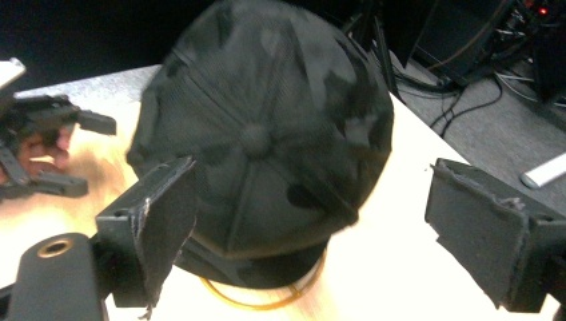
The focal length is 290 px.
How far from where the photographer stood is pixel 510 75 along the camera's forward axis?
1.65 m

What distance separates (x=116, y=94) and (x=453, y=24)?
153.2 cm

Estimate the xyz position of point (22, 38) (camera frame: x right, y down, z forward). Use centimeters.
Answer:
(-78.2, -36.6, 86.7)

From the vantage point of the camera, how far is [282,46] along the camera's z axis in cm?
16.6

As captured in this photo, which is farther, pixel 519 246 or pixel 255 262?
pixel 255 262

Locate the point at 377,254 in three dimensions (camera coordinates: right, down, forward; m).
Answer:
(0.112, 0.112, 0.344)

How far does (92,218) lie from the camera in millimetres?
346

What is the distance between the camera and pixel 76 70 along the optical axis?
101.4cm

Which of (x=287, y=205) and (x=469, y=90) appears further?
(x=469, y=90)

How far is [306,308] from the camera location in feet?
0.99

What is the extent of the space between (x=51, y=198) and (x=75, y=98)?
3.487 ft

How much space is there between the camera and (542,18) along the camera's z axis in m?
1.48

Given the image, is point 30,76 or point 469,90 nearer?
point 30,76

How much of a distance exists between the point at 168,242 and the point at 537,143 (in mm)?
1772

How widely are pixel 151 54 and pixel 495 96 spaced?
169.9cm

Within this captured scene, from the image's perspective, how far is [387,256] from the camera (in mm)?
344

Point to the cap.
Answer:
[267, 134]

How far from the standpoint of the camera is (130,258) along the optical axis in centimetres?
6.4
